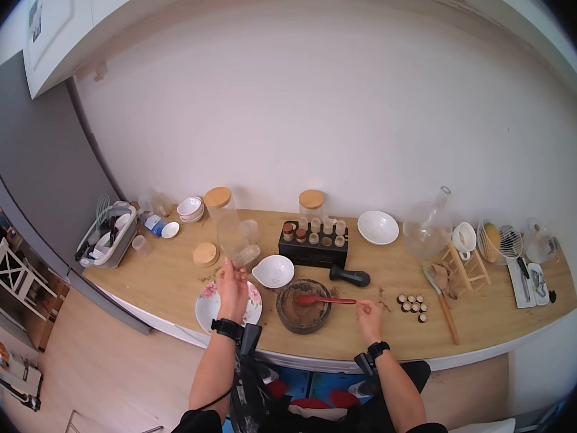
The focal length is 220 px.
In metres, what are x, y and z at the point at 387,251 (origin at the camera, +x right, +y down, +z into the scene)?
(0.337, 0.117, 0.693)

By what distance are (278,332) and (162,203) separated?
79.7 cm

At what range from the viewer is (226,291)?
1.452 feet

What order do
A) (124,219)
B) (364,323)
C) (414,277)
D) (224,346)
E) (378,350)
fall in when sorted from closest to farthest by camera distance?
1. (224,346)
2. (378,350)
3. (364,323)
4. (414,277)
5. (124,219)

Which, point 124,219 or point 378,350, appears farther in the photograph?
point 124,219

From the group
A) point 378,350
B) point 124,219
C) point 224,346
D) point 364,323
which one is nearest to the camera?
point 224,346

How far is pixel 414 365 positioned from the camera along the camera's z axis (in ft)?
2.732

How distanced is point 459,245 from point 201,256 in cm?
90.2

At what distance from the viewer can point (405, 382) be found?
0.999 ft

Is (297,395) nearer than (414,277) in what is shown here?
No

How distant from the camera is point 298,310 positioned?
1.755 feet

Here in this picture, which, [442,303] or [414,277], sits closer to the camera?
[442,303]

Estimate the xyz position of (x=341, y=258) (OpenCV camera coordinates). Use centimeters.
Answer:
(16.1, 12.8, 65.8)

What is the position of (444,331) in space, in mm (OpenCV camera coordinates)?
(489, 355, 494)

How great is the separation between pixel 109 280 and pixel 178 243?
1.249 feet

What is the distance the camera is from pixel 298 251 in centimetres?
67.5

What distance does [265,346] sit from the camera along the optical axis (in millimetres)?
527

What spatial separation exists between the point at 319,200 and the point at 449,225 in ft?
1.506

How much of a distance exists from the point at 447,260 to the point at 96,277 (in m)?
1.451

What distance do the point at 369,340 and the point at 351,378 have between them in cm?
74.1

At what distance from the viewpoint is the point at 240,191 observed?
87.8 centimetres

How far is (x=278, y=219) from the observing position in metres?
0.872

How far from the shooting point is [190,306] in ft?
2.007
